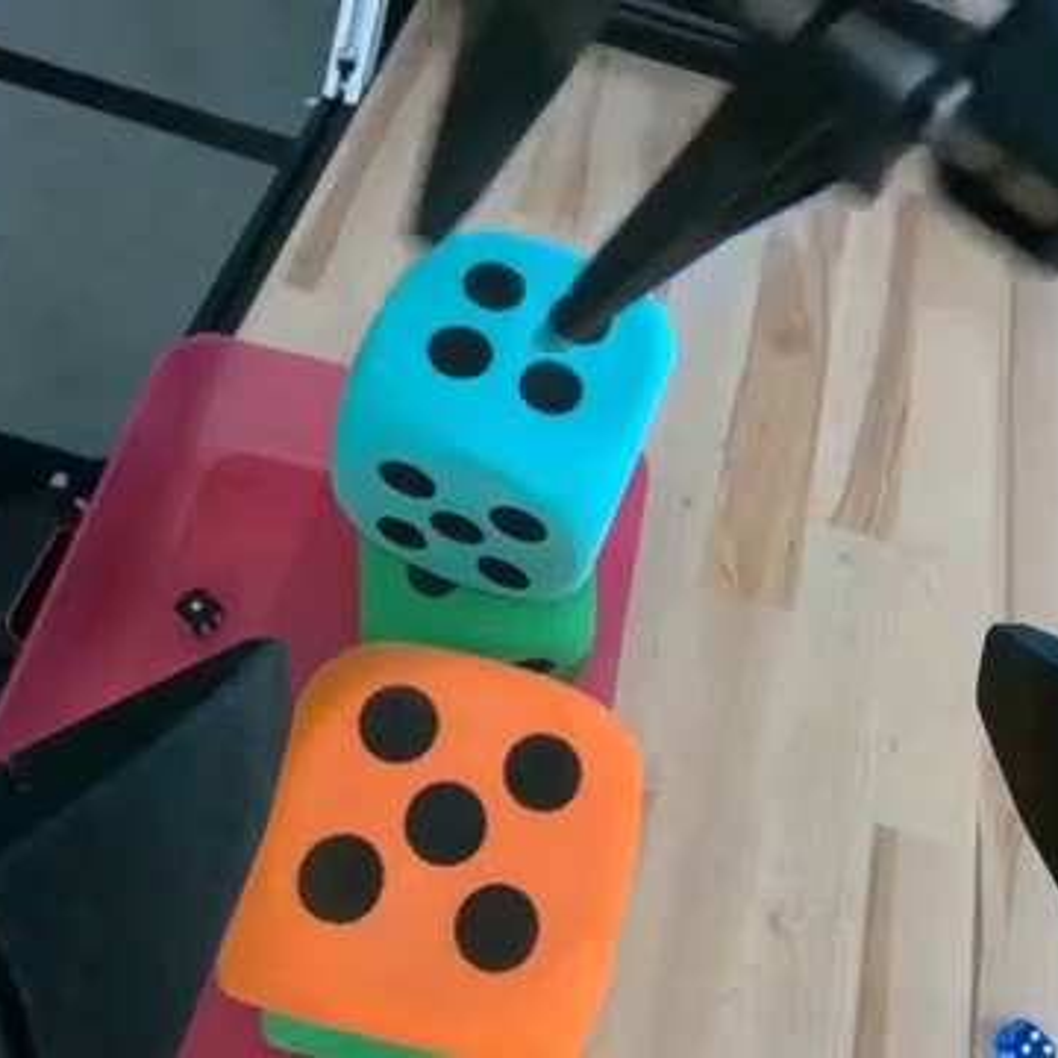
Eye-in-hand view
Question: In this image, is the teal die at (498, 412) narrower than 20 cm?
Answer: Yes

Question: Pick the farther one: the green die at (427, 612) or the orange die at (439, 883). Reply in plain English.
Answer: Checking the green die at (427, 612) against the orange die at (439, 883), the farther from the camera turns out to be the green die.

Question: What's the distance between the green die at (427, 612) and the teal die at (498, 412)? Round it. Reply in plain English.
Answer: The Euclidean distance from the green die at (427, 612) to the teal die at (498, 412) measures 9 cm.

